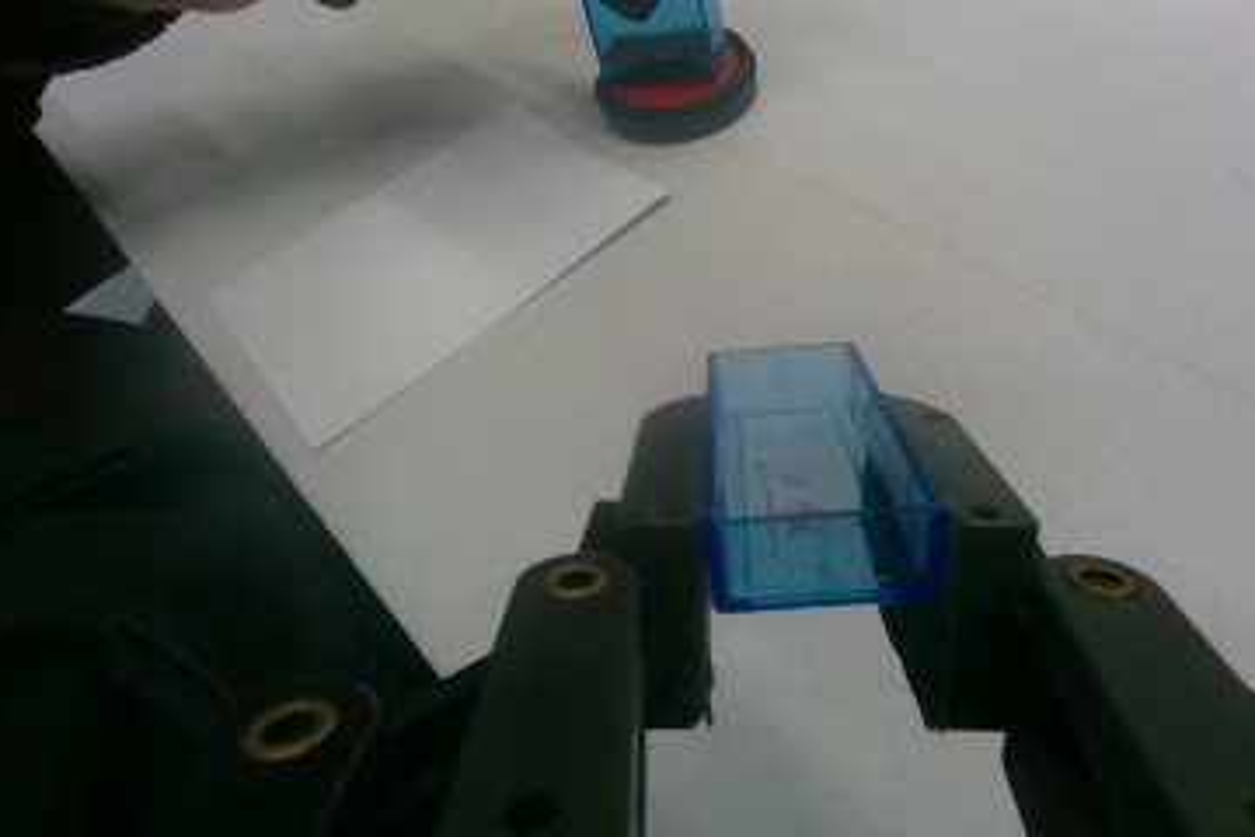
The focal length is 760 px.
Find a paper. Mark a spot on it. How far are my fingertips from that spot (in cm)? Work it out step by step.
Where the fingertips would meet: at (784, 461), depth: about 11.2 cm
Paper: at (374, 298), depth: about 28.0 cm
Forward = object depth - fingertip depth = 28.0 - 11.2 = 16.8 cm
Right of the fingertips: about -13.8 cm
Down from the fingertips: about -5.1 cm
Straight-line distance = sqrt(forward^2 + right^2 + down^2) = sqrt(16.8^2 + (-13.8)^2 + (-5.1)^2) = 22.3 cm
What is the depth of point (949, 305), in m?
0.238
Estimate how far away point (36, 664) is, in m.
0.199
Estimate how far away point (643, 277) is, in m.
0.265
